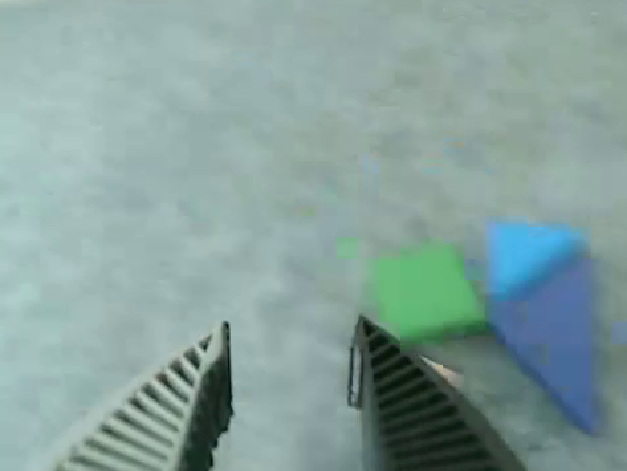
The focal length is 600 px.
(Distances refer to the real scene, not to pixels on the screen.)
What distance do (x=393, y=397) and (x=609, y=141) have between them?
0.615ft

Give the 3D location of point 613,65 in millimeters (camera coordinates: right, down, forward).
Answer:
(129, -73, 264)

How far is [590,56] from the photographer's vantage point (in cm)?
26.8

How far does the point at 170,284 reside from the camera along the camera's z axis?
23.6 cm

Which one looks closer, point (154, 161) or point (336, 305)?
point (336, 305)

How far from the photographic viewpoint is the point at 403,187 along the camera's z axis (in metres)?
0.246

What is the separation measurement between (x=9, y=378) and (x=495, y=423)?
17.6 centimetres

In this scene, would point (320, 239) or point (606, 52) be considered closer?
point (320, 239)

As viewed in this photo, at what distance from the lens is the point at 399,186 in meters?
0.247

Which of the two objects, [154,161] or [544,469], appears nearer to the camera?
[544,469]

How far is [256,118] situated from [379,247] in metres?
0.091

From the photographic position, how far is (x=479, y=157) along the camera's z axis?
24.9cm

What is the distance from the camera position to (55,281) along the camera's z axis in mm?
245

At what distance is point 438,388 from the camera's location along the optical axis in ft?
0.342

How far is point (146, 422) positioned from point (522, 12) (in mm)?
268

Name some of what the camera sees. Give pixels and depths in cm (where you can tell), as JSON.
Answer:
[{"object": "tan triangle", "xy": [444, 372]}, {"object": "green square", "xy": [427, 291], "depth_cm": 21.0}]

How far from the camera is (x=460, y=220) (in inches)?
9.22

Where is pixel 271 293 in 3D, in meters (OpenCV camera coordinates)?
(-0.016, 0.022, 0.228)
